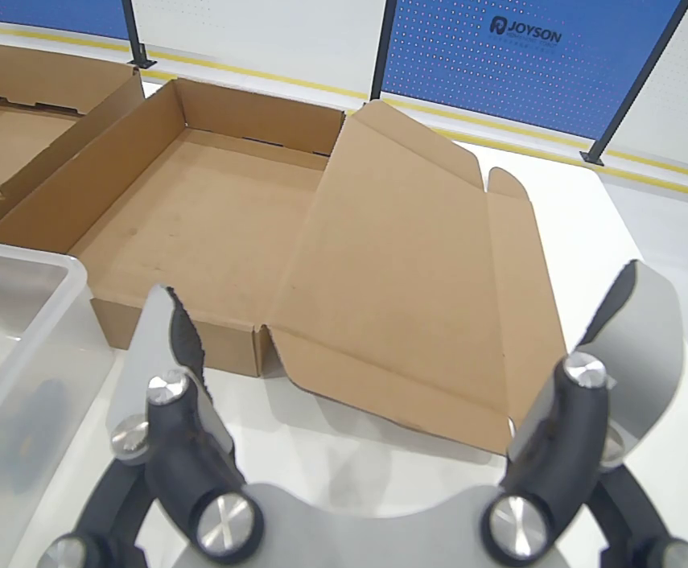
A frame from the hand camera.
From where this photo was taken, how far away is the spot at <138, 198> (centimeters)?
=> Around 41.4 cm.
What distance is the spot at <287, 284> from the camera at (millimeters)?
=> 281 mm or so.
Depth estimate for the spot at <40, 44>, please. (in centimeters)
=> Maybe 235.9 cm.
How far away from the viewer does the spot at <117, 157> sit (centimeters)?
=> Its depth is about 39.7 cm.
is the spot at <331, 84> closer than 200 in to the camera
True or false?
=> True
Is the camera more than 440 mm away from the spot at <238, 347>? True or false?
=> False
